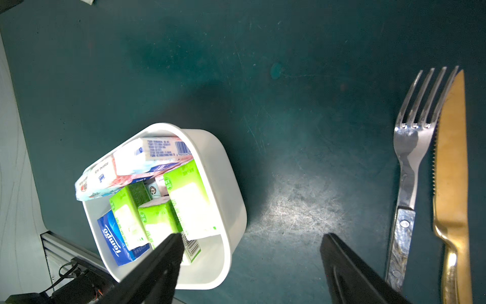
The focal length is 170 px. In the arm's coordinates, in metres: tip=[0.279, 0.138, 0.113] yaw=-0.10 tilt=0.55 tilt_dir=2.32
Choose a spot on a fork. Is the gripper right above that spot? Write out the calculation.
Fork: at (411, 137)
Going straight down, the gripper lands at: (289, 187)
Offset right in the picture ≈ 0.099 m
Offset up in the picture ≈ 0.056 m
Picture right, in the arm's axes = (cos(yaw), sin(yaw)) = (cos(-0.10), sin(-0.10)) = (0.995, -0.100)
Picture up, in the arm's axes = (-sin(yaw), cos(yaw)) = (0.100, 0.995)
Move = offset right * picture right + offset up * picture up = 0.099 * (0.995, -0.100) + 0.056 * (0.100, 0.995) = (0.104, 0.046) m
Goal = tip + move = (0.279, 0.138) + (0.104, 0.046) = (0.383, 0.184) m
Length of the move = sqrt(0.104^2 + 0.046^2) = 0.114 m
Lined up (within 0.02 m)? 0.114 >= 0.02, so no
